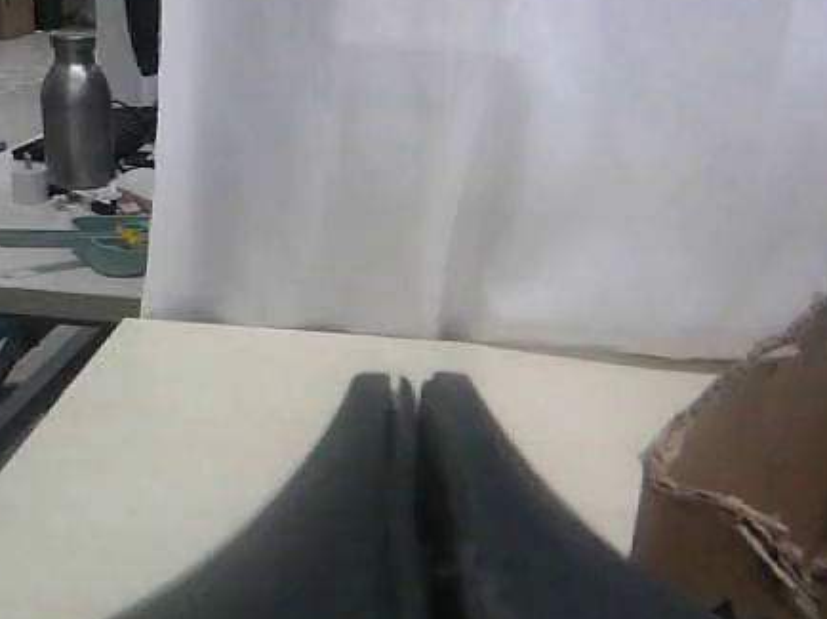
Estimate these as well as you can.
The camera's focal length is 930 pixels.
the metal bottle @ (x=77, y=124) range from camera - 107.8 centimeters
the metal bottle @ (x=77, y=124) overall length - 17.6 centimeters
